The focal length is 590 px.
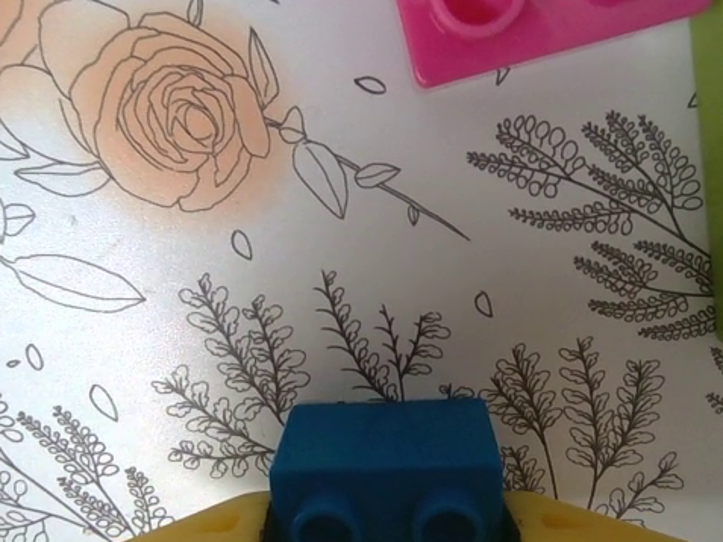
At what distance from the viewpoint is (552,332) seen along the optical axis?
0.090m

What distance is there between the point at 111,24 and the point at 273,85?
23mm

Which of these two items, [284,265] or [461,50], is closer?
[461,50]

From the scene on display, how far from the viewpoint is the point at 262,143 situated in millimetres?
86

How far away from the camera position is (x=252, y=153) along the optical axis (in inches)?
3.40

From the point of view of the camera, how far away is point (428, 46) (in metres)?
0.069

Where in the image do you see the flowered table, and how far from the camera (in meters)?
[123,314], 0.094 meters

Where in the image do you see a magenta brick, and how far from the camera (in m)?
(553,2), 0.068 m

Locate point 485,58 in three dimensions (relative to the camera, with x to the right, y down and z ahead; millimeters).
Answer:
(15, -25, 70)

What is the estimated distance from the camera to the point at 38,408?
0.328 feet

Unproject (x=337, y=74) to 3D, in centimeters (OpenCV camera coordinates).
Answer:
(-0.3, -2.7, 8.3)

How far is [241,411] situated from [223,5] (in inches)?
2.40

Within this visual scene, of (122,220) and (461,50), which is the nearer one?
(461,50)

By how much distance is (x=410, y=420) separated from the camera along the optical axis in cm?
8.8

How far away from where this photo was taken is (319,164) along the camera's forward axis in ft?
0.282

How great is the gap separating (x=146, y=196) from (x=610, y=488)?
0.088 m

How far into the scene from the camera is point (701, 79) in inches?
3.06

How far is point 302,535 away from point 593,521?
38 mm

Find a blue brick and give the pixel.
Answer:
[382, 515]
